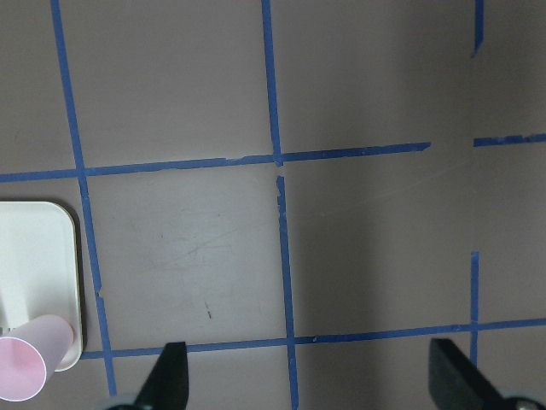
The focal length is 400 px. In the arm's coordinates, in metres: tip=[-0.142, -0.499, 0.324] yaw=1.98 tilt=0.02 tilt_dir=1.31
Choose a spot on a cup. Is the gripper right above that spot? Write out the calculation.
Cup: at (43, 345)
Where the gripper would land: (283, 219)
Error right in the picture ≈ -0.274 m
Error up in the picture ≈ -0.126 m
Picture right, in the arm's axes = (cos(yaw), sin(yaw)) = (cos(1.98), sin(1.98)) = (-0.398, 0.917)
Picture up, in the arm's axes = (-sin(yaw), cos(yaw)) = (-0.917, -0.398)
Move = error right × picture right + error up × picture up = -0.274 × (-0.398, 0.917) + (-0.126) × (-0.917, -0.398) = (0.225, -0.201) m
New position = tip + move = (-0.142, -0.499) + (0.225, -0.201) = (0.083, -0.700) m
Length of the move = √(0.225² + (-0.201)²) = 0.302 m
Lined up (within 0.02 m)? 0.302 ≥ 0.02, so no
